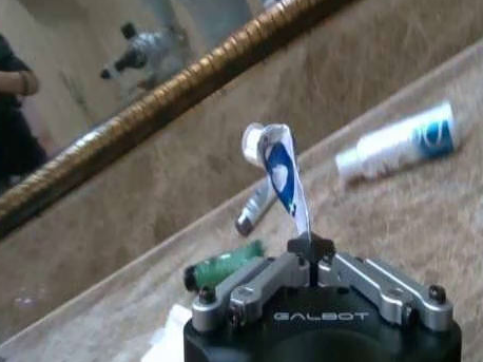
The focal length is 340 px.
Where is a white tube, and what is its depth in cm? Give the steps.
Pixel: (426, 135)
Edge pixels: (339, 172), (455, 124)
Size in pixels = √((455 - 339)² + (172 - 124)²) = 126 px
Real size ≈ 13.6 cm
Distance = focal length · real size / size in pixels = 340 · 13.6 / 126 = 36.7 cm
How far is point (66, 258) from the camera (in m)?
0.58
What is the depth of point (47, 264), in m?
0.59
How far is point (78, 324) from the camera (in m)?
0.53
